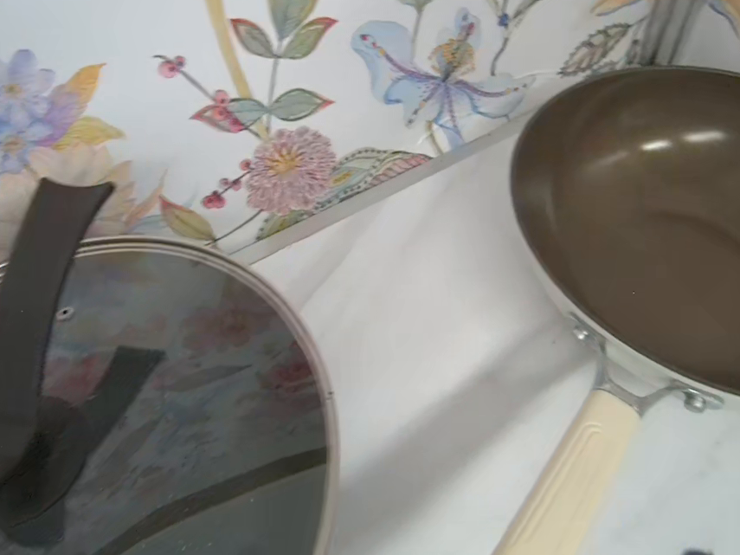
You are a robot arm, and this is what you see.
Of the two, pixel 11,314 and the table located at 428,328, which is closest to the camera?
pixel 11,314

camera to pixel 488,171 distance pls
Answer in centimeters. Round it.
56

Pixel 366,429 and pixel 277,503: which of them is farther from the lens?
pixel 366,429

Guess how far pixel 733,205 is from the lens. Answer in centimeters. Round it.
48

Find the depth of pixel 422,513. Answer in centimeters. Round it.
38

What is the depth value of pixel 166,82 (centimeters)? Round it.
42

